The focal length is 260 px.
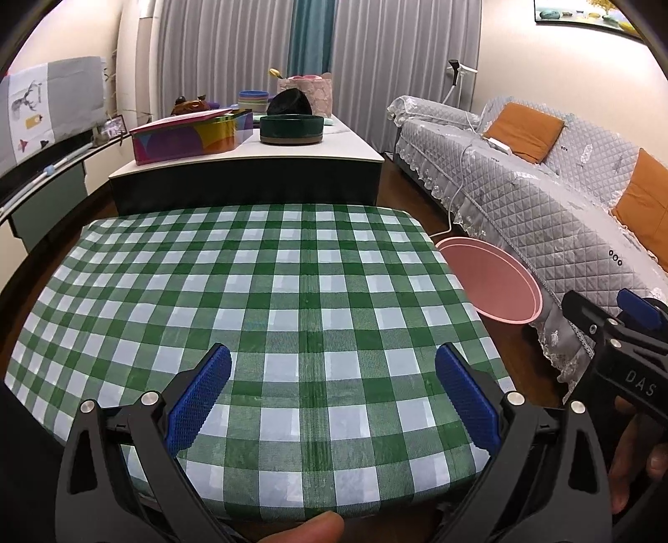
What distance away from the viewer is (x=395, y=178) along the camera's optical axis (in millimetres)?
1655

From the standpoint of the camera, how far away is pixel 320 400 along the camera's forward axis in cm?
20.3

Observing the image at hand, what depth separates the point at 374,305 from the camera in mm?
296

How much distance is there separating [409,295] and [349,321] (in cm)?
9.1

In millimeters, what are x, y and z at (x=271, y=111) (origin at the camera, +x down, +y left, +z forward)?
(-548, 214, 734)

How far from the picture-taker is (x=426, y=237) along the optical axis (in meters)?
0.425

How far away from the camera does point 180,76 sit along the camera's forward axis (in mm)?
1432

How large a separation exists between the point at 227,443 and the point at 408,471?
0.146 meters

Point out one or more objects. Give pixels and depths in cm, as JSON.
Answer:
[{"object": "dark green bowl", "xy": [291, 129], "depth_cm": 45.7}, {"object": "multicoloured box", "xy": [187, 140], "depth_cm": 39.6}, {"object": "white-topped table", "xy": [334, 146], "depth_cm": 49.4}]

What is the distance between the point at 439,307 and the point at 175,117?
679 mm

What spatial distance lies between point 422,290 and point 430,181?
1.114 metres

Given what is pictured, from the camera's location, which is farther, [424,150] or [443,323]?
[424,150]

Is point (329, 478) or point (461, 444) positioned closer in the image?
point (329, 478)

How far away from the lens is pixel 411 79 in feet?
5.717

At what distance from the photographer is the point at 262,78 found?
162.7 centimetres

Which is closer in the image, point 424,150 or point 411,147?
point 424,150

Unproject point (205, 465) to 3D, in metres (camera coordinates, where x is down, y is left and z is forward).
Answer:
(0.152, 0.101, 0.140)

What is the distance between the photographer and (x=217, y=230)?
395mm
